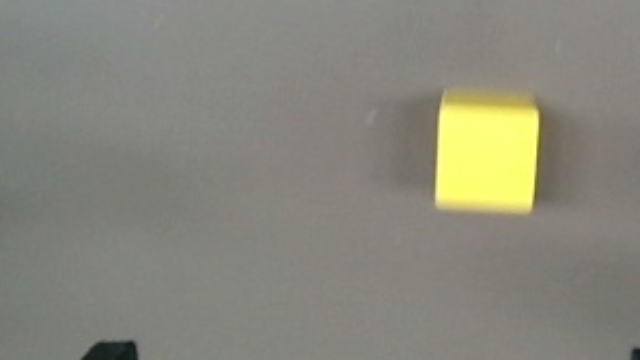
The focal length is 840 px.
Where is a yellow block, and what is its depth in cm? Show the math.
Pixel: (488, 128)
Opposite edges: (439, 149), (536, 154)
Size in the image = sqrt((536 - 439)**2 + (154 - 149)**2) = 97 px
Real size ~ 4.8 cm
Depth = focal length * real size / size in the image = 840 * 4.8 / 97 = 41.6 cm
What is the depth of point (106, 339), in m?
0.50
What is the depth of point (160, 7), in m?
0.47
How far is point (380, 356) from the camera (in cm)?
48.8
